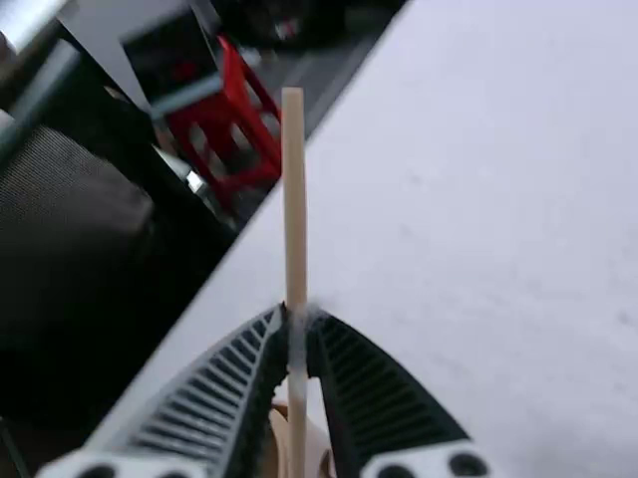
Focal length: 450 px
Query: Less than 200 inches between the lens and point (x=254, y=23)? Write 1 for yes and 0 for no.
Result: 1
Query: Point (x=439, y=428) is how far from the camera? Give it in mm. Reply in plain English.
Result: In this image, the depth of point (x=439, y=428) is roughly 90 millimetres.
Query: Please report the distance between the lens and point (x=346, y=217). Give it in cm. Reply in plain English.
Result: The distance from the camera to point (x=346, y=217) is 49.7 centimetres.
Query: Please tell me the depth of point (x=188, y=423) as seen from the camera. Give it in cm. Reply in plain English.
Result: Along the camera's viewing axis, point (x=188, y=423) is 9.0 centimetres out.
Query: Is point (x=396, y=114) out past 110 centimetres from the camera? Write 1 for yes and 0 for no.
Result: 0
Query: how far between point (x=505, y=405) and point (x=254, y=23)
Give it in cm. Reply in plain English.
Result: Straight-line distance, point (x=505, y=405) to point (x=254, y=23): 219.0 centimetres.
